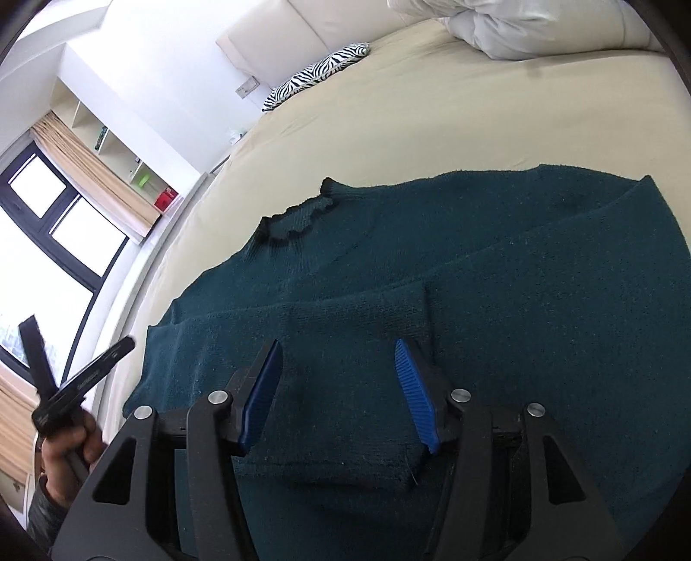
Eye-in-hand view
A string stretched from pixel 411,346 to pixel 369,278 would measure 58 mm.
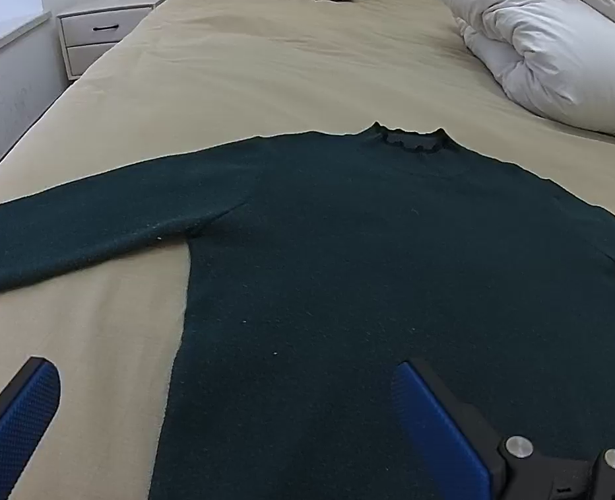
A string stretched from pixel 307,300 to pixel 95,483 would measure 180 mm.
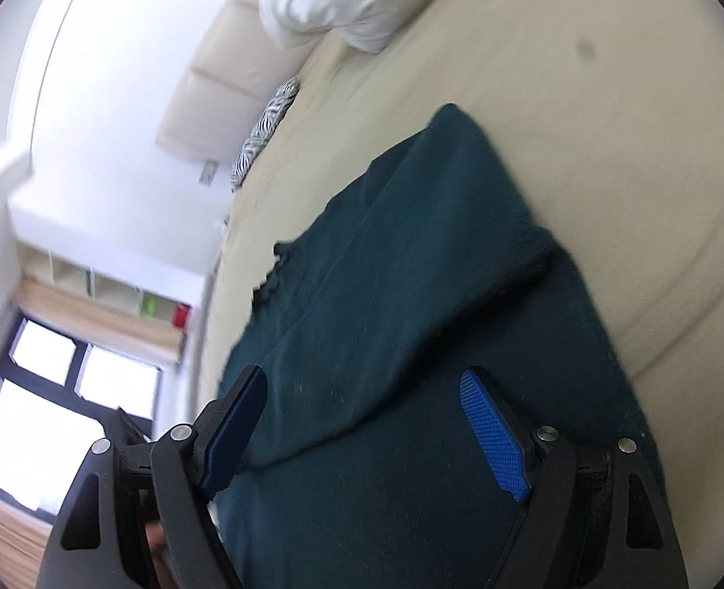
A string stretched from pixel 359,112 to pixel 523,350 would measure 303 mm.
